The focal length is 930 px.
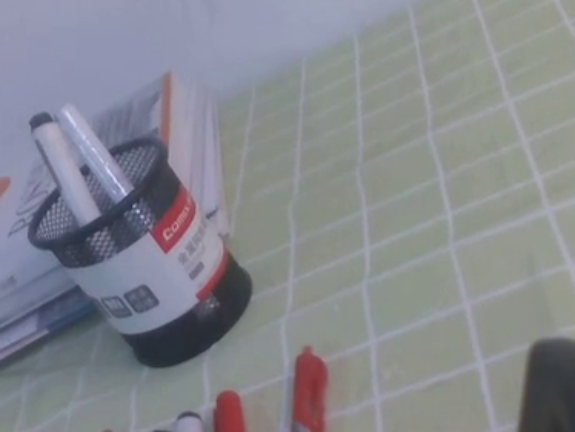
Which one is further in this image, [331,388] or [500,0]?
[500,0]

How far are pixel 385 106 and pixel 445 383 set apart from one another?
284mm

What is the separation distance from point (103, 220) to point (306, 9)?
0.376 metres

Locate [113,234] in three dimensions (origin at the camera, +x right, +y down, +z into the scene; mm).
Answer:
(-90, 9, 472)

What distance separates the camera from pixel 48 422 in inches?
21.18

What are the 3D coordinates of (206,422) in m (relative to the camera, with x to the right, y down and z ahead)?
(-0.040, 0.103, 0.458)

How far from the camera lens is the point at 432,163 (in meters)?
0.545

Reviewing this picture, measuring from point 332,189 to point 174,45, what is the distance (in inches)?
11.32

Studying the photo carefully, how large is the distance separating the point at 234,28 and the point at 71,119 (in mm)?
332

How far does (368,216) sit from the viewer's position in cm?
53.5

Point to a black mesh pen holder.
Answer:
(142, 275)

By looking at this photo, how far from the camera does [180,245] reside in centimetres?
49.3

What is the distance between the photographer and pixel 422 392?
39.8 centimetres

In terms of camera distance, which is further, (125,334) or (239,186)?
(239,186)

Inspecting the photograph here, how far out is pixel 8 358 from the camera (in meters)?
0.632

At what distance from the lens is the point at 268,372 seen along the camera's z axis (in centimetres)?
10.4

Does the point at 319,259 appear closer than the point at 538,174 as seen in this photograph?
No

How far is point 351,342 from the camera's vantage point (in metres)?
0.450
